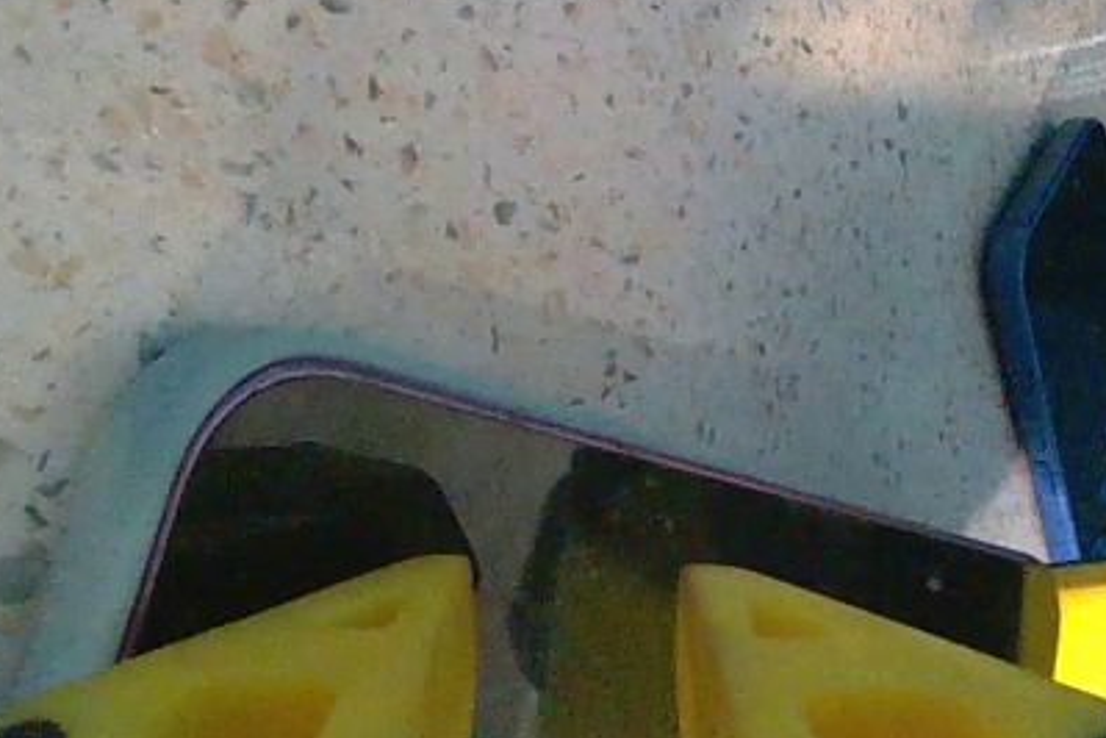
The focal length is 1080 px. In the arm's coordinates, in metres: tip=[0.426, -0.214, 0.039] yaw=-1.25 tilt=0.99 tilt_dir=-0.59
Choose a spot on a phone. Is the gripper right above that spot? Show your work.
Phone: pixel (1060, 289)
Going straight down, the gripper lands at: (368, 570)
Gap right in the image: about 0.189 m
Gap up in the image: about 0.030 m
Image right, in the arm's axes = (cos(yaw), sin(yaw)) = (cos(-1.25), sin(-1.25)) = (0.315, -0.949)
Image up, in the arm's axes = (-sin(yaw), cos(yaw)) = (0.949, 0.315)
Move = gap right * image right + gap up * image up = 0.189 * (0.315, -0.949) + 0.030 * (0.949, 0.315) = (0.088, -0.170) m
Target = tip + move = (0.426, -0.214) + (0.088, -0.170) = (0.514, -0.384) m
Length of the move = sqrt(0.088^2 + (-0.170)^2) = 0.191 m
Lined up (within 0.02 m)? 0.191 >= 0.02, so no
